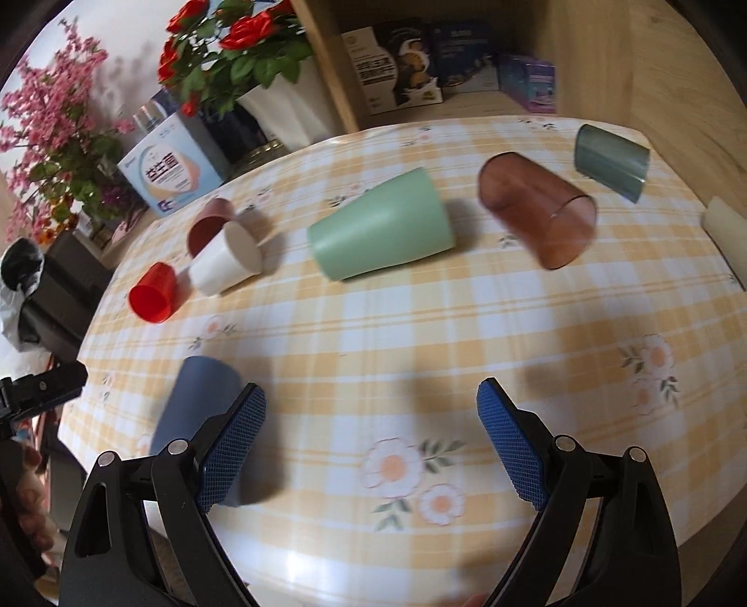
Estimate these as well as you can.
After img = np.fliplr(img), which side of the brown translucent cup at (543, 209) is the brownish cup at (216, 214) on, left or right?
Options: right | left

right

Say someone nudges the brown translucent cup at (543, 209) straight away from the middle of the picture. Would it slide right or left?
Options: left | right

right

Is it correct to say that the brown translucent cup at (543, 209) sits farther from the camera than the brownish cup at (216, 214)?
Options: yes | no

no

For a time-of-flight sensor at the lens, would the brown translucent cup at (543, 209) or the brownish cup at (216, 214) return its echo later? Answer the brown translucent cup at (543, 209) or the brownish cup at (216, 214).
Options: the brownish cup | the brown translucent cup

the brownish cup

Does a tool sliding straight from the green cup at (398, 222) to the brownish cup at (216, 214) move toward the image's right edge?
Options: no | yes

no

